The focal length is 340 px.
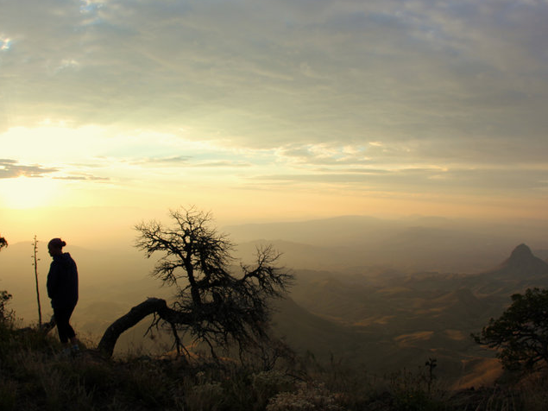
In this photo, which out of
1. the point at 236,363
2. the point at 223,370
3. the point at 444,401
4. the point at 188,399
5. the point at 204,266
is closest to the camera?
the point at 188,399

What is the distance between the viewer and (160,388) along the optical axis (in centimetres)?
588

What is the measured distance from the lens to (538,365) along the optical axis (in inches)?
779

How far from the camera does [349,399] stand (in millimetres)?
6495

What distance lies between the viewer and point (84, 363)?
624 cm

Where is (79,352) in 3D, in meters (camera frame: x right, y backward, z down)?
(-4.21, -7.35, 3.19)

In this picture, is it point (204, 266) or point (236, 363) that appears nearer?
point (236, 363)

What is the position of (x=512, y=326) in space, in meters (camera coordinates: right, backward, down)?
(12.97, -18.62, 6.64)

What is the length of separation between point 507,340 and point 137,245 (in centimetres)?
1968

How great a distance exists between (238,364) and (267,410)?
3.70 m

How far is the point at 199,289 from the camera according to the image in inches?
519

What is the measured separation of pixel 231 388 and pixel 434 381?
426 centimetres

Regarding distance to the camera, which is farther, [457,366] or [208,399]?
[457,366]

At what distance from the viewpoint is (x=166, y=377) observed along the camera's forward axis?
22.3ft

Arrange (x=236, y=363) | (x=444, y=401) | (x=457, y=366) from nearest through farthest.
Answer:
(x=444, y=401) < (x=236, y=363) < (x=457, y=366)

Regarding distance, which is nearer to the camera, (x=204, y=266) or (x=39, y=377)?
(x=39, y=377)

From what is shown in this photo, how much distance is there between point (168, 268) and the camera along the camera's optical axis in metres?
12.9

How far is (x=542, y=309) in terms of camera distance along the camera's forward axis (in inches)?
716

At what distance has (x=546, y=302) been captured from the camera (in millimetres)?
18056

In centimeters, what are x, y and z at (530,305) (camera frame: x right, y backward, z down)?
(1397, -1862, 547)

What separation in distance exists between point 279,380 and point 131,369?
9.73 feet

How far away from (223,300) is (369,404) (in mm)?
6830

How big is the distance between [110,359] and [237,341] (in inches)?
222
